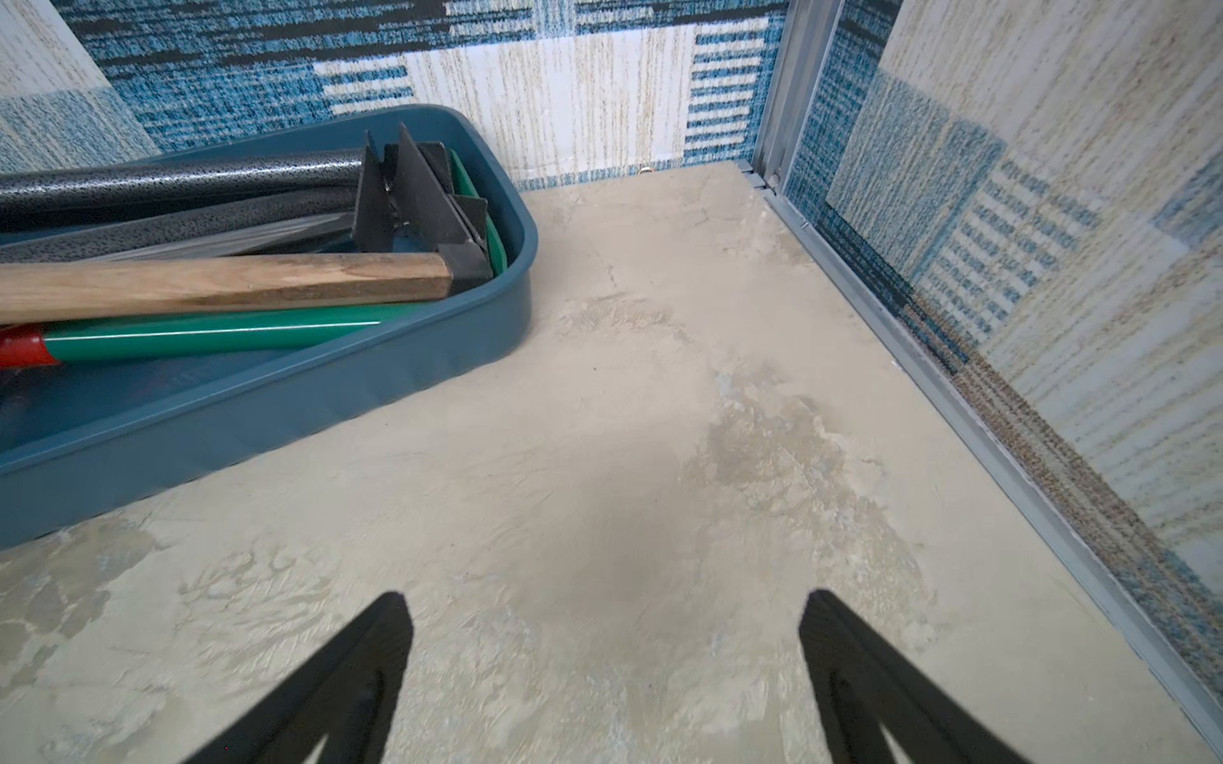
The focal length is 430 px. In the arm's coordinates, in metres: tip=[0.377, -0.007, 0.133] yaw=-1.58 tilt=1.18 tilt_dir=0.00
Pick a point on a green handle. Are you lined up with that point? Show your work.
Green handle: pixel (198, 332)
Going straight down, the gripper lands at: (610, 698)
Offset right in the picture ≈ -0.223 m
Offset up in the picture ≈ 0.142 m
Picture right, in the arm's axes = (cos(yaw), sin(yaw)) = (cos(-1.58), sin(-1.58)) = (-0.009, -1.000)
Picture up, in the arm's axes = (-sin(yaw), cos(yaw)) = (1.000, -0.009)
Move = offset right × picture right + offset up × picture up = -0.223 × (-0.009, -1.000) + 0.142 × (1.000, -0.009) = (0.144, 0.222) m
Target = tip + move = (0.377, -0.007) + (0.144, 0.222) = (0.521, 0.215) m
Length of the move = √(0.144² + 0.222²) = 0.265 m
Lined up (within 0.02 m)? 0.265 ≥ 0.02, so no
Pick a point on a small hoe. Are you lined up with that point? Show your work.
Small hoe: pixel (409, 191)
Going straight down, the gripper lands at: (610, 698)
Offset right in the picture ≈ -0.156 m
Offset up in the picture ≈ 0.293 m
Picture right, in the arm's axes = (cos(yaw), sin(yaw)) = (cos(-1.58), sin(-1.58)) = (-0.009, -1.000)
Picture up, in the arm's axes = (-sin(yaw), cos(yaw)) = (1.000, -0.009)
Move = offset right × picture right + offset up × picture up = -0.156 × (-0.009, -1.000) + 0.293 × (1.000, -0.009) = (0.294, 0.153) m
Target = tip + move = (0.377, -0.007) + (0.294, 0.153) = (0.671, 0.146) m
Length of the move = √(0.294² + 0.153²) = 0.331 m
Lined up (within 0.02 m)? 0.331 ≥ 0.02, so no
